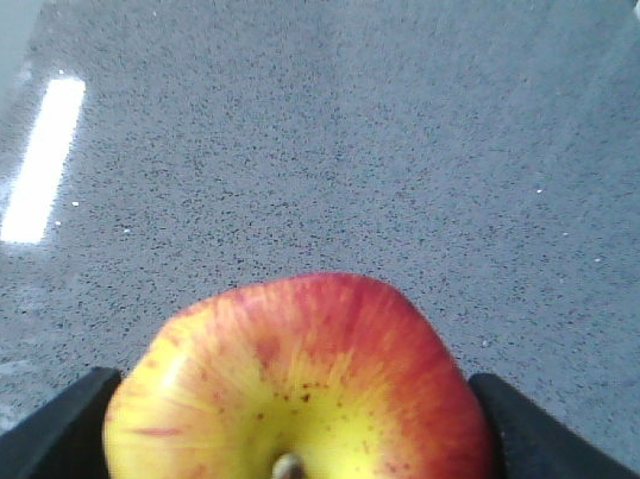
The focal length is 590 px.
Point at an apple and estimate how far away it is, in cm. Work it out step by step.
Pixel: (296, 424)
Edge pixels: (105, 421), (485, 421)
Size in the image = 485 − 105 = 380 px
Real size ≈ 6.3 cm
Distance = focal length × real size / size in the image = 590 × 6.3 / 380 = 9.8 cm
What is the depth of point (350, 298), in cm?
10.2
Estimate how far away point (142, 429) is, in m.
0.092
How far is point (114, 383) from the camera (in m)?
0.108
